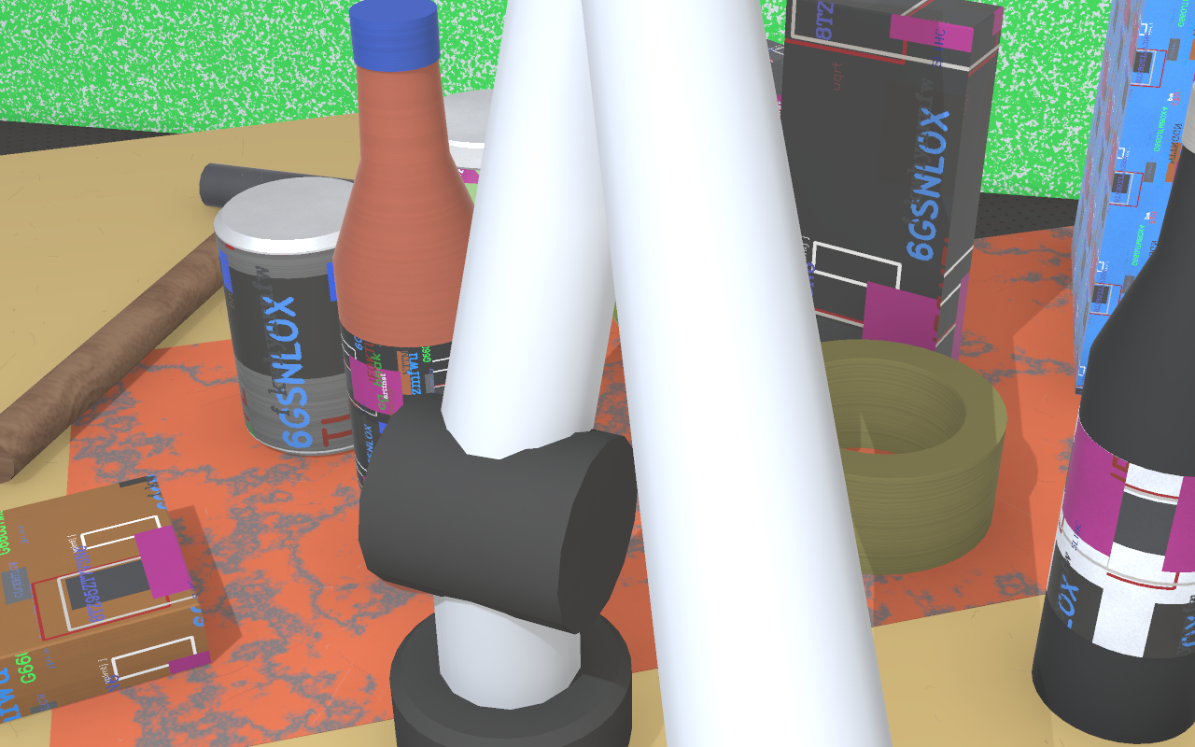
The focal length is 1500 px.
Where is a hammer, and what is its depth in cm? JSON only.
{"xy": [123, 333], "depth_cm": 74.5}
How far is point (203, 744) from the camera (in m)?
0.54
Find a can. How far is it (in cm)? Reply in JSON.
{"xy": [287, 312], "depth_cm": 64.9}
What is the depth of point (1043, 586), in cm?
60.6
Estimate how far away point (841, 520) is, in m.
0.34
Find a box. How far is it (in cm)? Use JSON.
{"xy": [889, 160], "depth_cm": 66.7}
